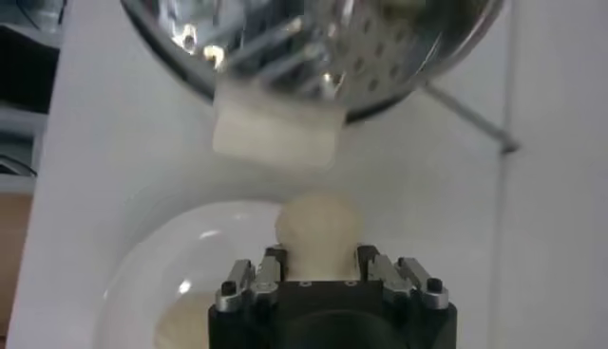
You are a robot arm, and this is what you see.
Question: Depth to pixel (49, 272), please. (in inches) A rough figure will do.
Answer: Around 13 in.

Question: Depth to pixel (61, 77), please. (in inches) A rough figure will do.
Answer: Around 14 in.

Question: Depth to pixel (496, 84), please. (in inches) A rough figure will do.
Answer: Around 17 in.

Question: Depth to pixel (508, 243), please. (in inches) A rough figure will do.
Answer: Around 17 in.

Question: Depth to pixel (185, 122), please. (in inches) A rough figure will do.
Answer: Around 14 in.

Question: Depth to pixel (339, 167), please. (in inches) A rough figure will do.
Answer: Around 15 in.

